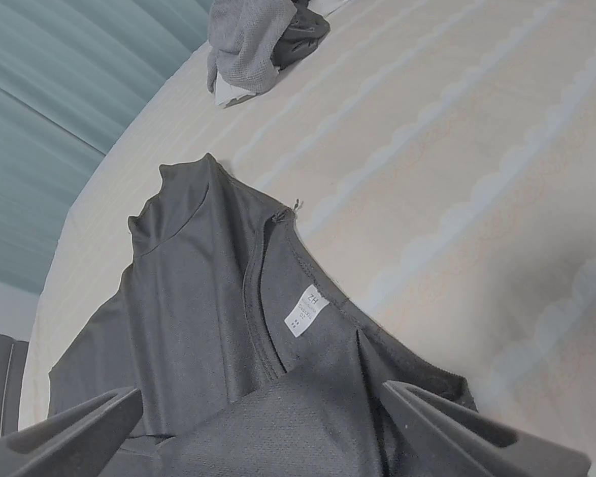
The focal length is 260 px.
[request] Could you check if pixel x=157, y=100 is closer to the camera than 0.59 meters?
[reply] No.
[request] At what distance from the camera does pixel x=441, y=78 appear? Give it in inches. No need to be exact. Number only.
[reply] 8
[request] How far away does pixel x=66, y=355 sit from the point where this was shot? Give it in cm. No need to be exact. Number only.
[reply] 35
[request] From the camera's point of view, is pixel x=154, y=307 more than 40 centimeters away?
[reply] No.
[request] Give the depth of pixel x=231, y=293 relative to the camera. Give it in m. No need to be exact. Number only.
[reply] 0.19
